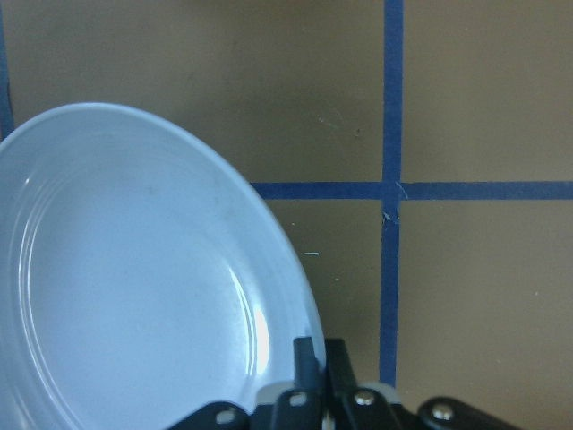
Need depth of the spot at (149, 30) from the camera. Use centimetres. Reply in plain English. 23.7 centimeters from the camera.
Please compute the straight-line distance between the spot at (554, 34) and the spot at (337, 104). Use centimetres. Reply in plain English. Best guess: 11.4 centimeters.
Which is at less depth: the spot at (326, 373) or the spot at (337, 104)? Reply in plain English. Looks like the spot at (326, 373).
Quick one: depth of the spot at (324, 71)? Use centimetres. Reply in plain English. Depth: 22.7 centimeters.
